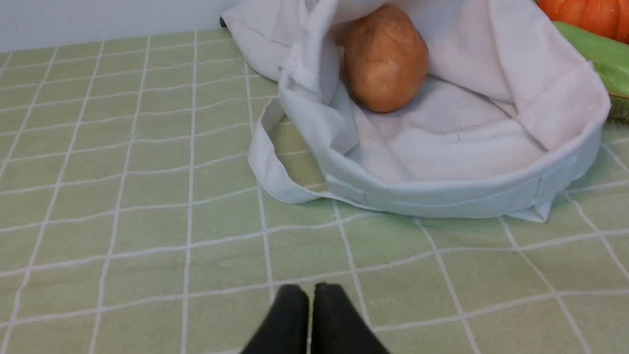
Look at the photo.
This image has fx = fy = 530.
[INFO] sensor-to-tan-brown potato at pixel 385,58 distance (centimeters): 37.9
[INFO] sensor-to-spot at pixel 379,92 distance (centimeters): 38.6
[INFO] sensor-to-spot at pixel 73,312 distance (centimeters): 27.7
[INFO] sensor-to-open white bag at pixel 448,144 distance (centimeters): 36.8
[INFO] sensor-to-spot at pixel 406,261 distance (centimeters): 29.4
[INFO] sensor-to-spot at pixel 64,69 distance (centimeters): 48.6
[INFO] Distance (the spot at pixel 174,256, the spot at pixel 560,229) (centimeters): 22.4
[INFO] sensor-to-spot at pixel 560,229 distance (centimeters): 30.9
